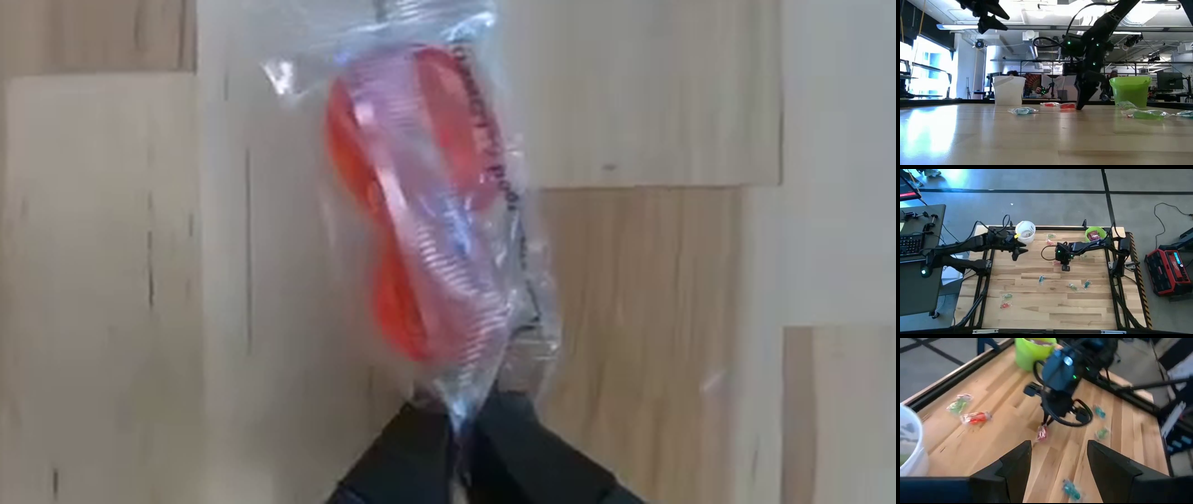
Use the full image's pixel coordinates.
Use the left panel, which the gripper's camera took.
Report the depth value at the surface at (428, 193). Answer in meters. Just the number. 0.103
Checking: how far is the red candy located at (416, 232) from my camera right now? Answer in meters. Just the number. 0.101
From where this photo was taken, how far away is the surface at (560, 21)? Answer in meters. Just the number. 0.112
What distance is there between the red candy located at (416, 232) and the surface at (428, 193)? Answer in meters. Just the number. 0.006
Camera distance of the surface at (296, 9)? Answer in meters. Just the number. 0.110
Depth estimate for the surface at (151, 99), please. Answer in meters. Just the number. 0.108
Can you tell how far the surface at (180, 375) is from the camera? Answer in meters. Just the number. 0.107
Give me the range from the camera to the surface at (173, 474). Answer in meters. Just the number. 0.106
